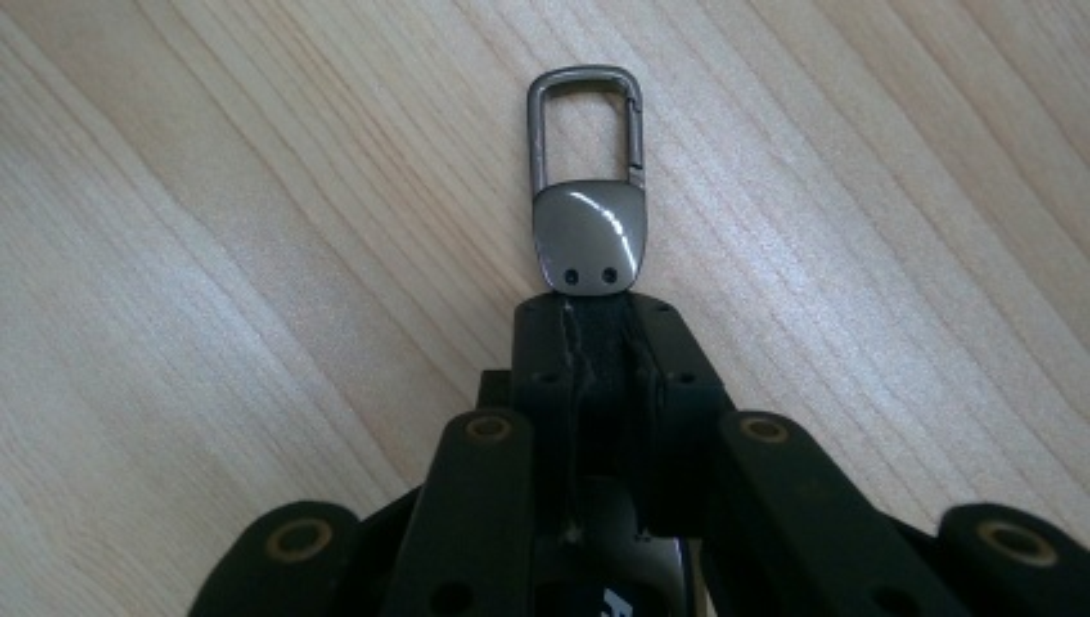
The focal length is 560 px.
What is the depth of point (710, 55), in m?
0.108
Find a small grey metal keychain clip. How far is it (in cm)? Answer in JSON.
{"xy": [587, 212], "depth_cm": 8.3}
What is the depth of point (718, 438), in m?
0.070
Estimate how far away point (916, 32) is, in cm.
10.7
